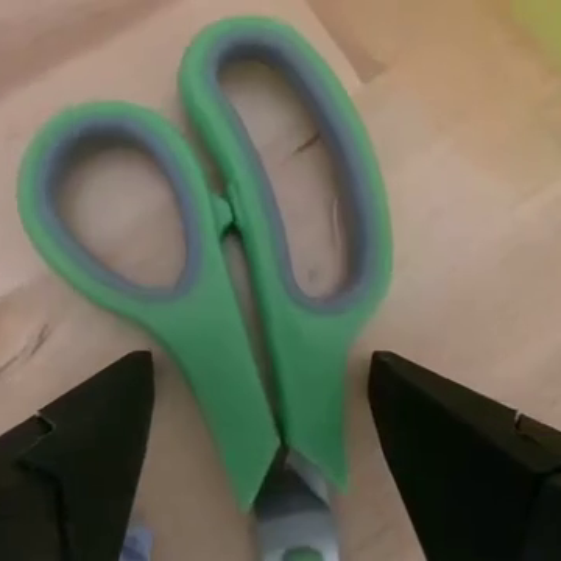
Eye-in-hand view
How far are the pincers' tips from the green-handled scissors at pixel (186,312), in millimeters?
22 mm
